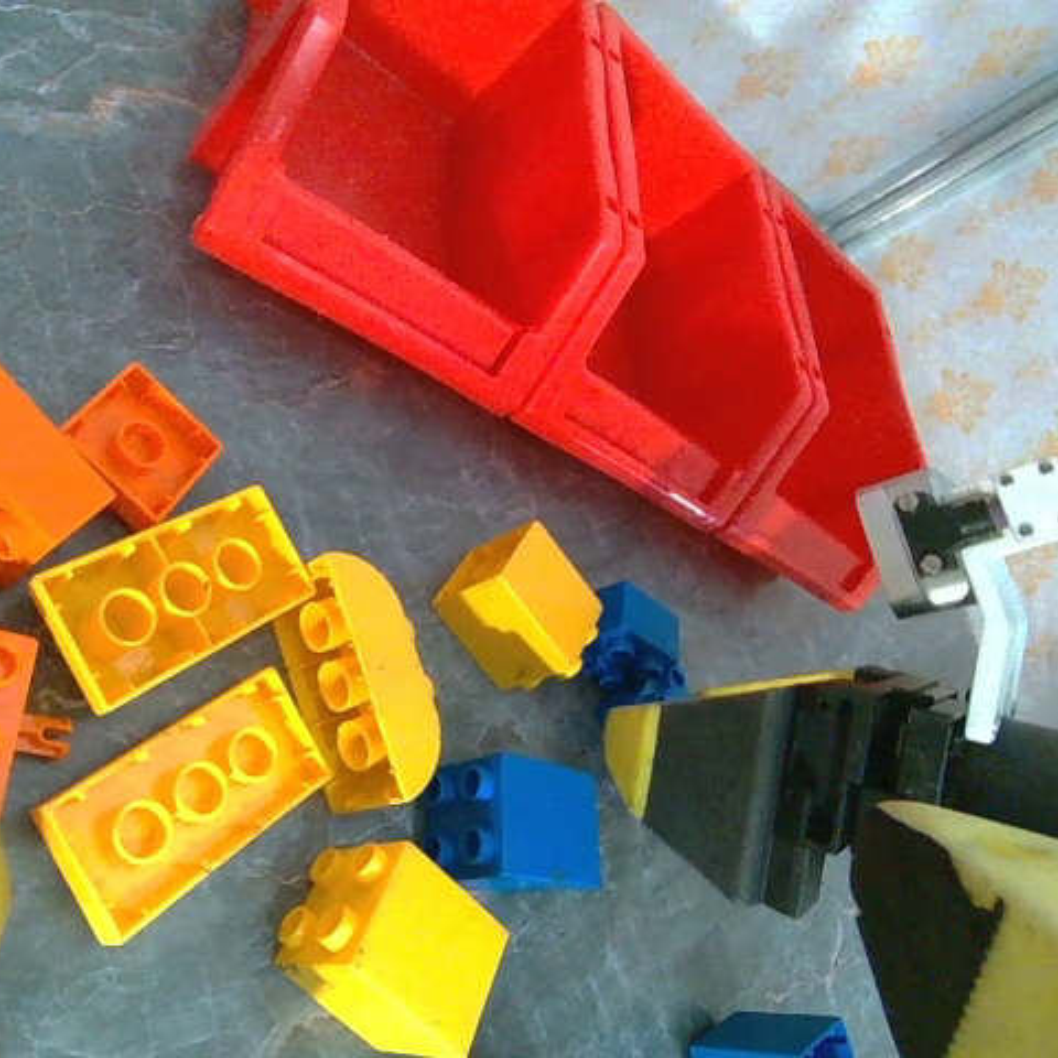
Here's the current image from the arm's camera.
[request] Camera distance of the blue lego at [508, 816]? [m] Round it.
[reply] Around 0.23 metres.
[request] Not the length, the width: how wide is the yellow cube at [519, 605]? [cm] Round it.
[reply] 4 centimetres
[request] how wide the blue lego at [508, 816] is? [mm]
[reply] About 34 millimetres.
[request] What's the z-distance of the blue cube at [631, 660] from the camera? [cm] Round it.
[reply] About 30 centimetres from the camera.
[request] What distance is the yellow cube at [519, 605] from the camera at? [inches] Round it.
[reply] Somewhere near 10 inches.
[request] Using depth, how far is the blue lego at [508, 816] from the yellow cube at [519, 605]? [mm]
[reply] Estimated: 63 millimetres.
